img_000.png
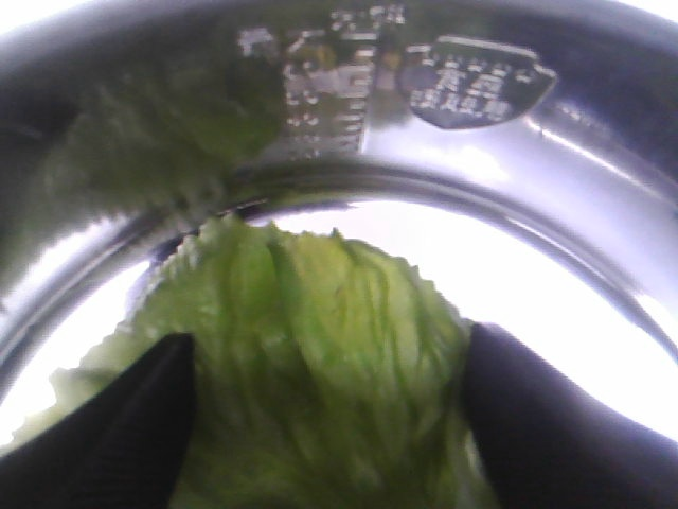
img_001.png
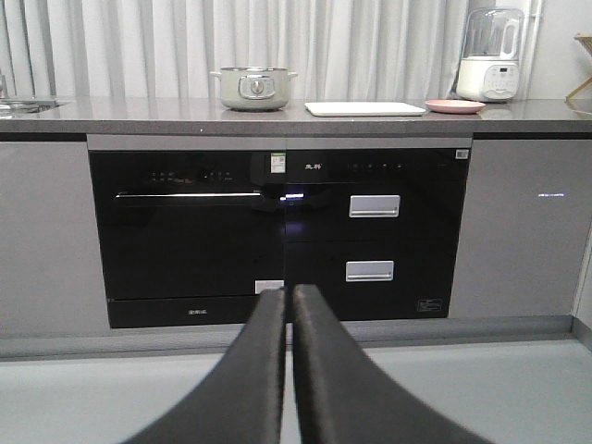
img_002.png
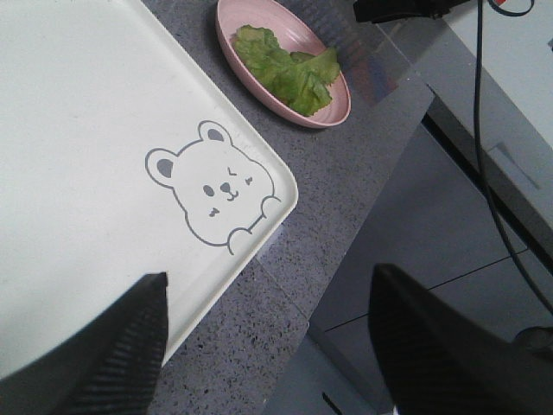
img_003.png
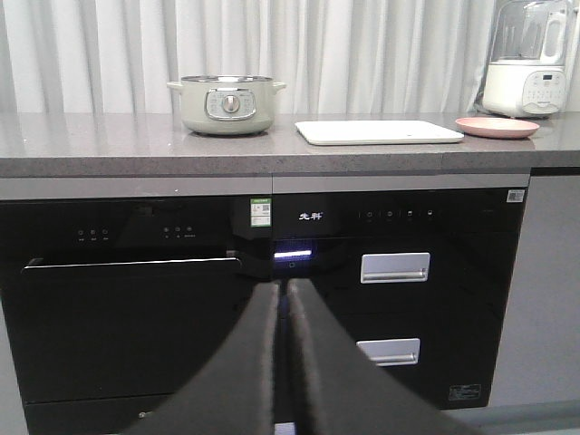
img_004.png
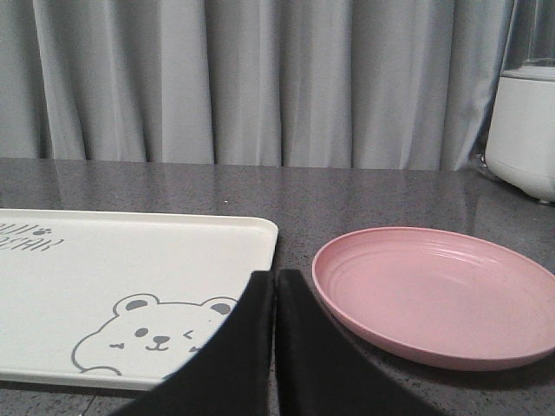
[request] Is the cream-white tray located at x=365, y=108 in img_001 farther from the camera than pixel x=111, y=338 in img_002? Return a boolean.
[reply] True
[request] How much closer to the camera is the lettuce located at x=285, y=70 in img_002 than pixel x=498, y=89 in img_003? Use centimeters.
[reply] 97.2
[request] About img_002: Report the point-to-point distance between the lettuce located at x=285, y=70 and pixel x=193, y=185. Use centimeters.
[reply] 20.9
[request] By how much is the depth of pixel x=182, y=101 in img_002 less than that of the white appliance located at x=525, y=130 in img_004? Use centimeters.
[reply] 21.4
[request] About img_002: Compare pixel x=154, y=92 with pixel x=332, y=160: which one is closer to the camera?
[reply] pixel x=154, y=92
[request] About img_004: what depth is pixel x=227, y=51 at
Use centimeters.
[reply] 75.3
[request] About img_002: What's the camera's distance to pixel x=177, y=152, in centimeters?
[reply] 34.3
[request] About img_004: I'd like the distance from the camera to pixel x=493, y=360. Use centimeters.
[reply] 26.2
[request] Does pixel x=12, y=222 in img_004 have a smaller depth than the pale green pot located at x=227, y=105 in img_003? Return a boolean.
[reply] True
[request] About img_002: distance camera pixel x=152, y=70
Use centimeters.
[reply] 37.4
